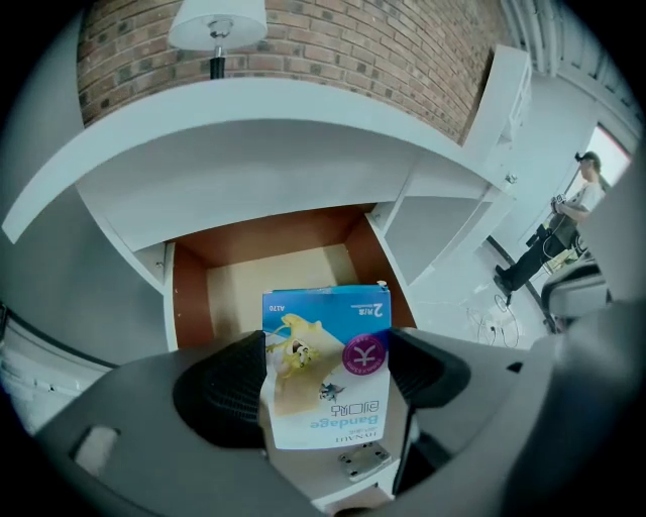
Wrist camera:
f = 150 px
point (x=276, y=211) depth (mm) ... 128
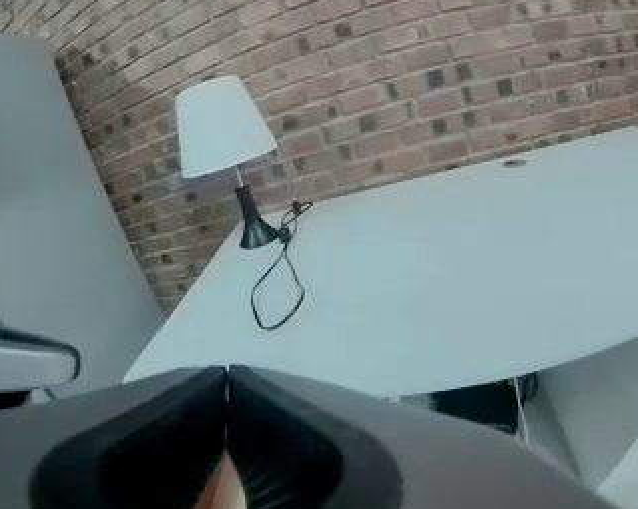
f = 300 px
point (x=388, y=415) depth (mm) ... 75
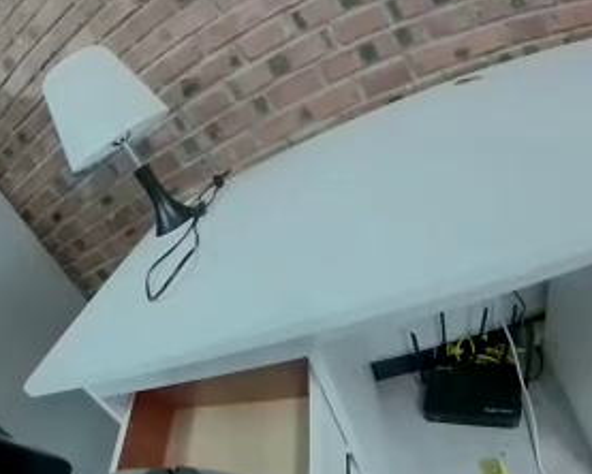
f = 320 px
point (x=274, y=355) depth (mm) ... 306
